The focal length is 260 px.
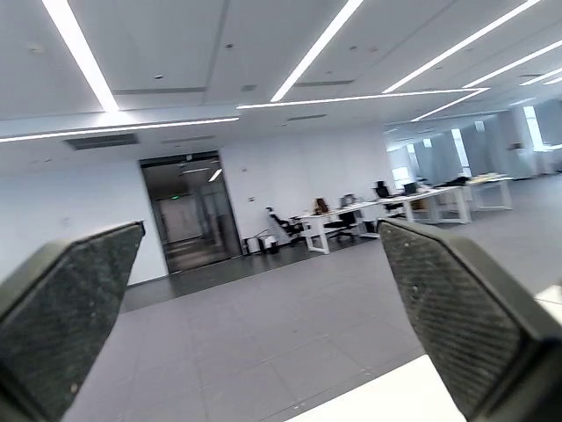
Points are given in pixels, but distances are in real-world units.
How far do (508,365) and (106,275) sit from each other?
94 millimetres

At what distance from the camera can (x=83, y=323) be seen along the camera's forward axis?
2.58 inches

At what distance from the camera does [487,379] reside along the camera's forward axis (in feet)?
0.158

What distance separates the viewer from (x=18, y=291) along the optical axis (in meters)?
0.052

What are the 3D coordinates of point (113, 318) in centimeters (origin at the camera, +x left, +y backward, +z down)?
(5.0, -8.1, 3.0)

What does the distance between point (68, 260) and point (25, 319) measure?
0.015 metres

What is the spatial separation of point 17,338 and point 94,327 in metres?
0.021

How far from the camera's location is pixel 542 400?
41 millimetres

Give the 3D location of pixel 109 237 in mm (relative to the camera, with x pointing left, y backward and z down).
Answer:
(49, -78, 5)

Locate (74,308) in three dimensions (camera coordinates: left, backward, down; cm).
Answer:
(4.8, -6.3, 2.0)

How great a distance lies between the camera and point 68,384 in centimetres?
6.0

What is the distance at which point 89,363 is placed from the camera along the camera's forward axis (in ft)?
0.220

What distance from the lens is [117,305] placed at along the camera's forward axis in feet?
0.270

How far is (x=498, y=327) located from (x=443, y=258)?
18mm

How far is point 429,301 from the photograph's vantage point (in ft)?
0.215

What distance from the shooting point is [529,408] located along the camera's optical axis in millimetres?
43
